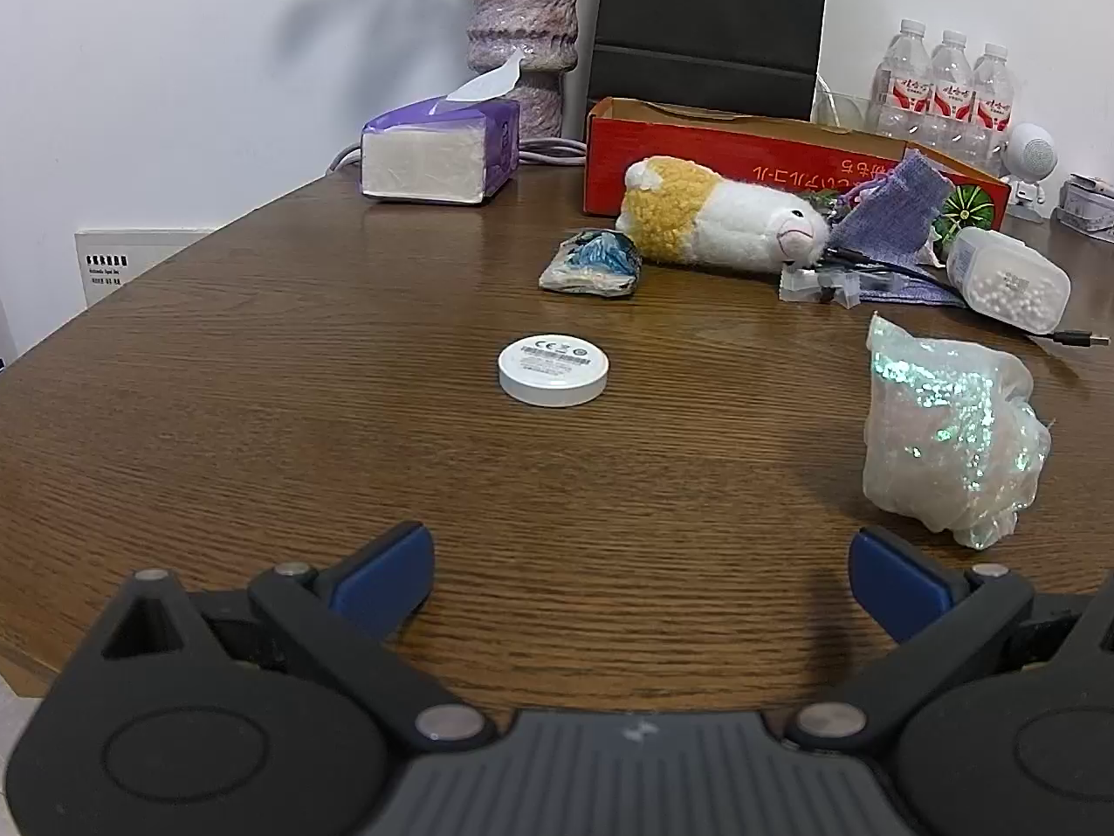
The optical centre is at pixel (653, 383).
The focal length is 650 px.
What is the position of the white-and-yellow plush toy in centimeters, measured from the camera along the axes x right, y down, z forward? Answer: [2.0, -8.8, 35.3]
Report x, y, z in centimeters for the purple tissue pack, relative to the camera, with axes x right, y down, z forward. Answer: [-13.7, -15.9, 44.6]
